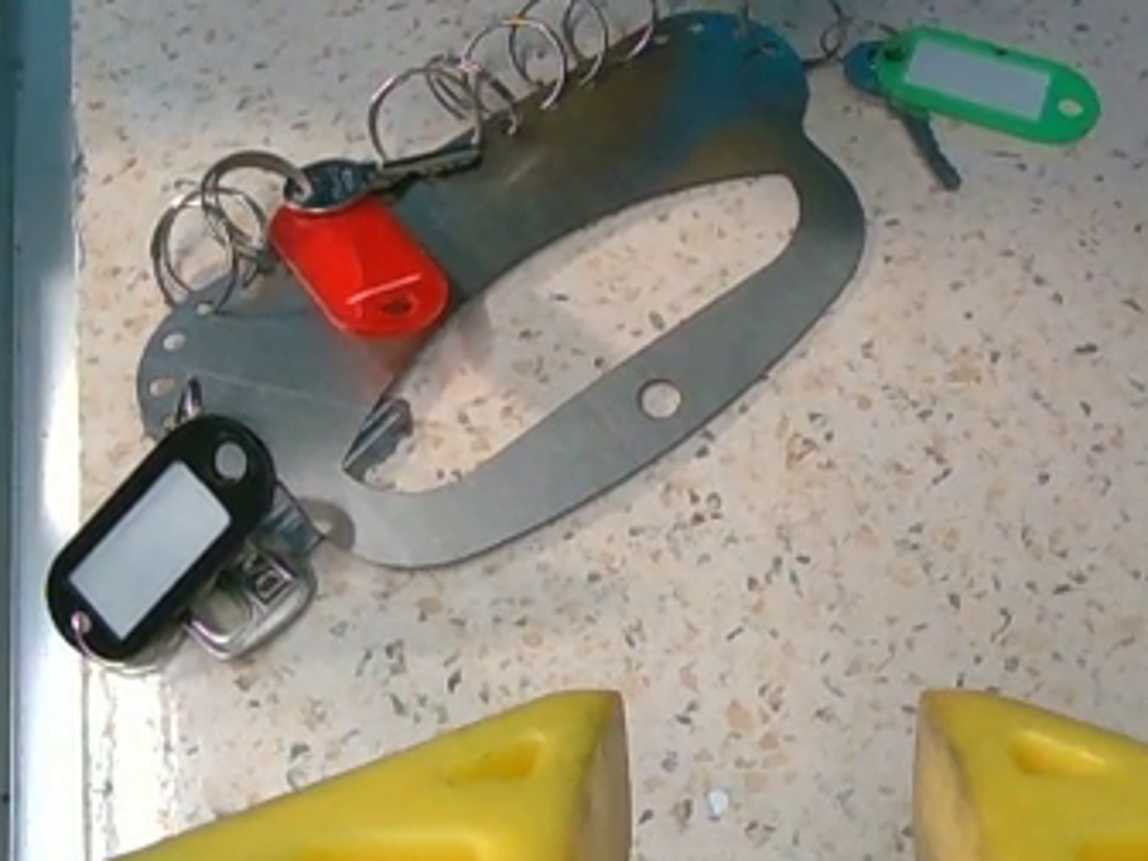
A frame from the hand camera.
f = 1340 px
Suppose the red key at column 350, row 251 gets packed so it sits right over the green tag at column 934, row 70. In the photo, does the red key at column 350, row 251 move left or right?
right
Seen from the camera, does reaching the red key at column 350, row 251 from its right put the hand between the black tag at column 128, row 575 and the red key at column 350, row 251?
no
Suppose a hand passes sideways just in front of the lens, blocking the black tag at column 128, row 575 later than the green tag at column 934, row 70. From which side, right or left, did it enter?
right
